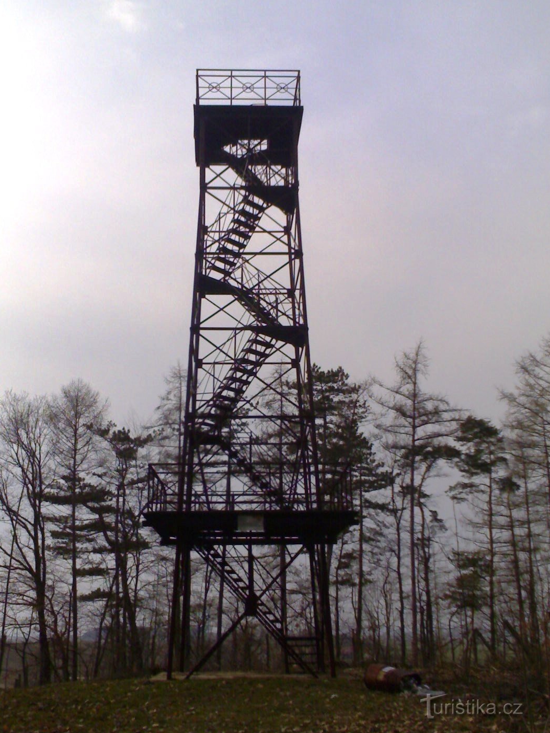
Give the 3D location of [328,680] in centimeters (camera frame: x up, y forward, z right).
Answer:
(-709, 1664, 120)

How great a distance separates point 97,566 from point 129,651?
8.47 m

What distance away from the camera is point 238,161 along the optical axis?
69.2ft

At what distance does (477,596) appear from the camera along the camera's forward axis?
27.1 metres

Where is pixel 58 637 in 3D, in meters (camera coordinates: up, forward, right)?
(-7.97, 21.65, -6.39)

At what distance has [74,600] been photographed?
88.7 ft

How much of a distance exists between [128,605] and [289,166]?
59.2 feet

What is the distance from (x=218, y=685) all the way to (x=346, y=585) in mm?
16109

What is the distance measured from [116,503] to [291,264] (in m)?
14.2

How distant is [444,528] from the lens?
3092 cm

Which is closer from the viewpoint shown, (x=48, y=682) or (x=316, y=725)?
(x=316, y=725)

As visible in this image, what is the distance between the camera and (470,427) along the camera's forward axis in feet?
92.0

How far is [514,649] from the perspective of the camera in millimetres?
9603

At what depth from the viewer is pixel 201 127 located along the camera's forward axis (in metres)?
20.9

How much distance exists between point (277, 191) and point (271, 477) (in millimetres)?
7962

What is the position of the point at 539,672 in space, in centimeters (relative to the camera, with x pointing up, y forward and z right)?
(-461, 1115, 398)

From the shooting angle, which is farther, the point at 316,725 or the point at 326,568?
the point at 326,568

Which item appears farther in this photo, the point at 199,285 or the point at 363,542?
the point at 363,542

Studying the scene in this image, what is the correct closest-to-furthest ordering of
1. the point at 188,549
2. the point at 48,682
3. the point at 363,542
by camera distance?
the point at 188,549 → the point at 48,682 → the point at 363,542

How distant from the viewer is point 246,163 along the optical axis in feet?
67.8

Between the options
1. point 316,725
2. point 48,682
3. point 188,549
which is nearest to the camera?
point 316,725

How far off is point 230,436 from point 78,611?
45.8 ft

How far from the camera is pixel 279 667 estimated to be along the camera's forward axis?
28925 mm
